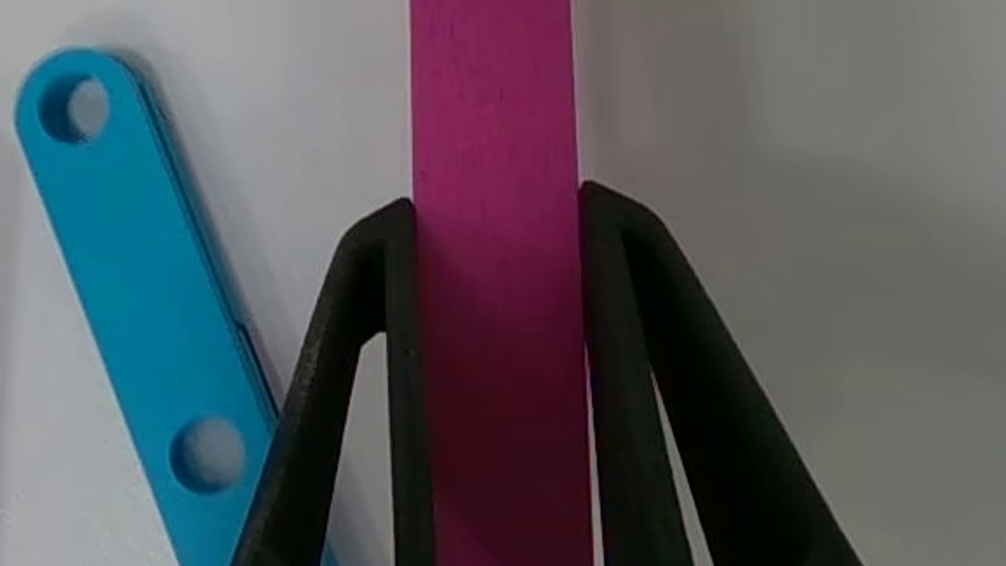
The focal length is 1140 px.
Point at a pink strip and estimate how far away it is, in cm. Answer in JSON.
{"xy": [493, 218], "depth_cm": 12.4}
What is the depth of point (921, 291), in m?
0.141
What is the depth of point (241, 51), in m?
0.159
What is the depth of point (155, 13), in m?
0.162
